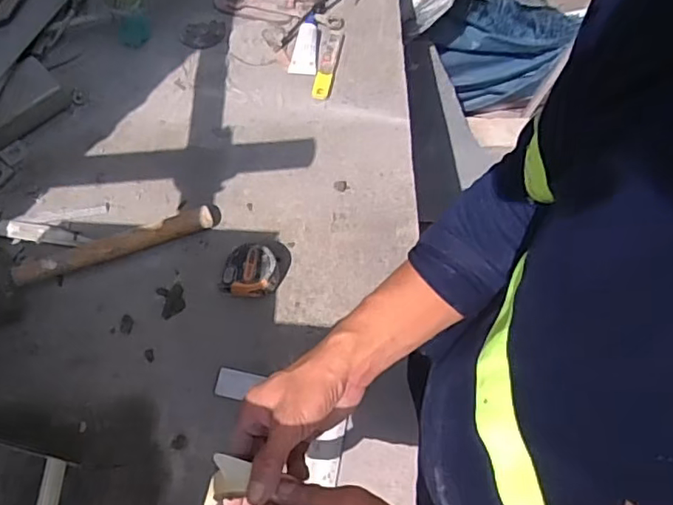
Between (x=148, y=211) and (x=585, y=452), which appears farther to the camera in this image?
(x=148, y=211)

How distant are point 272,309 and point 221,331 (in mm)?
75

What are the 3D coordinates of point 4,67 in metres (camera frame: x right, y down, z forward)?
(-0.544, -0.301, 0.858)

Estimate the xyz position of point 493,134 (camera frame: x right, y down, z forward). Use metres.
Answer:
(0.447, -0.342, 1.682)

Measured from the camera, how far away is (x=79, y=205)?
0.811 meters

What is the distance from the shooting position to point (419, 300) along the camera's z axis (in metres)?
0.485

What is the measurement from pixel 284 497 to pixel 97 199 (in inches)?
22.11

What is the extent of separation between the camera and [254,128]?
0.893m

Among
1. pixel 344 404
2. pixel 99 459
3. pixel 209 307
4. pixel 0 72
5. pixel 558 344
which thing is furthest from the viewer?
pixel 0 72

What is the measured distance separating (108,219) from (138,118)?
18.7 centimetres

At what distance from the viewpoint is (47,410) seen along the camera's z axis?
680 mm

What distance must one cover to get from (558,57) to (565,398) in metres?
1.673

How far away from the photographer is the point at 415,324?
0.488 meters

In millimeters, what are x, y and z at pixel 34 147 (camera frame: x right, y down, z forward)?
(-484, -168, 848)

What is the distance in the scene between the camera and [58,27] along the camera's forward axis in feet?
2.976

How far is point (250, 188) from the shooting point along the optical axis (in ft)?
2.769

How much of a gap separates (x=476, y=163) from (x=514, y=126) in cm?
18.5

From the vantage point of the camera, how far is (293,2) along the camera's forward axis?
1000 millimetres

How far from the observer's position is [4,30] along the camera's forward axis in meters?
0.867

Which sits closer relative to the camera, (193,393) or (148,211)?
(193,393)

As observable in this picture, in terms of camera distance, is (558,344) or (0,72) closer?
(558,344)

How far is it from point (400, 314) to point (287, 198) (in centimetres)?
40.2

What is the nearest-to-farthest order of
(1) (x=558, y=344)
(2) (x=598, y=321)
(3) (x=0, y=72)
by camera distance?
(2) (x=598, y=321)
(1) (x=558, y=344)
(3) (x=0, y=72)
